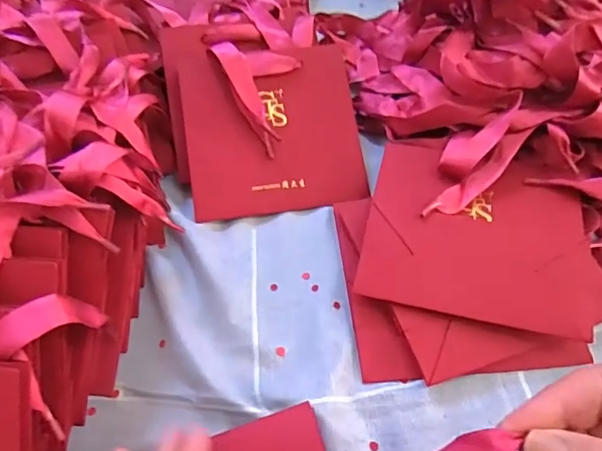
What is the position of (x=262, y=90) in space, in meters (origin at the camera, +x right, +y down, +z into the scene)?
(-0.032, -0.112, 0.406)

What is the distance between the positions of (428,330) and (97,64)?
0.321 meters

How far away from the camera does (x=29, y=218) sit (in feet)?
0.884

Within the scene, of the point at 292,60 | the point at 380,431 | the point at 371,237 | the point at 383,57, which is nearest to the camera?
the point at 380,431

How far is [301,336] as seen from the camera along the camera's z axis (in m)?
0.322

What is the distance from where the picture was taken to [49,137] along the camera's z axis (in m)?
0.303

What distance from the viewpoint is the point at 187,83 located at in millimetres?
402

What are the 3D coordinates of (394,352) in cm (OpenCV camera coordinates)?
(5.9, 8.1, 31.5)

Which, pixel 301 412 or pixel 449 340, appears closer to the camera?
pixel 301 412

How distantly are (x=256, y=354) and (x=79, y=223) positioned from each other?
134mm

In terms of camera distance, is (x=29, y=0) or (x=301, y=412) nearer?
(x=301, y=412)

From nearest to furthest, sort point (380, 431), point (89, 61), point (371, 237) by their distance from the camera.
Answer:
point (380, 431)
point (371, 237)
point (89, 61)

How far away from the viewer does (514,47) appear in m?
0.415

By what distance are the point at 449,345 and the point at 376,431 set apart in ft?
0.224

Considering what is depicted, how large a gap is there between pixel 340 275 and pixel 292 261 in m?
0.037

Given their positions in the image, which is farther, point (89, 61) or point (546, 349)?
point (89, 61)

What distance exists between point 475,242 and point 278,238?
0.457 feet

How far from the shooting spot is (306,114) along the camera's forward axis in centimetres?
40.9

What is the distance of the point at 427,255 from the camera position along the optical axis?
327 millimetres

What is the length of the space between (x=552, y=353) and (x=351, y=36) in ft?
1.187

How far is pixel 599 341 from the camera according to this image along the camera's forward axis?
1.057 feet

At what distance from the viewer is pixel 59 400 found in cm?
26.1

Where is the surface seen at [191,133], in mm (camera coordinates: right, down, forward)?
(-88, -74, 391)
